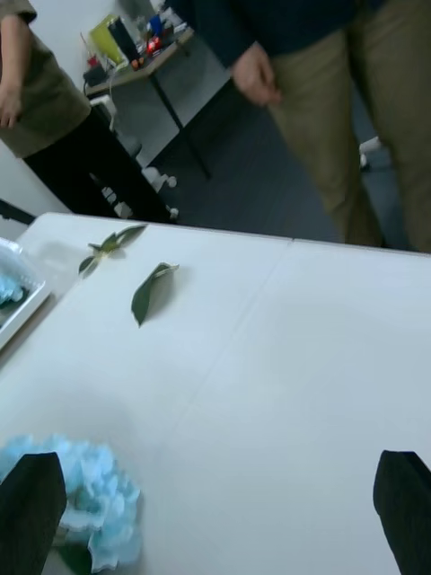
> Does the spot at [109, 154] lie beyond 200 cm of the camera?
No.
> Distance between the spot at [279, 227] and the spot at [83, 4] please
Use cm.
187.5 cm.
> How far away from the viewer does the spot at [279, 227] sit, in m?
1.613 m.
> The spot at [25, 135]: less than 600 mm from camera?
No.
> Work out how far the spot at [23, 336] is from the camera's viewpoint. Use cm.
66.5 cm.
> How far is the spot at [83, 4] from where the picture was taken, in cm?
211.8 cm.
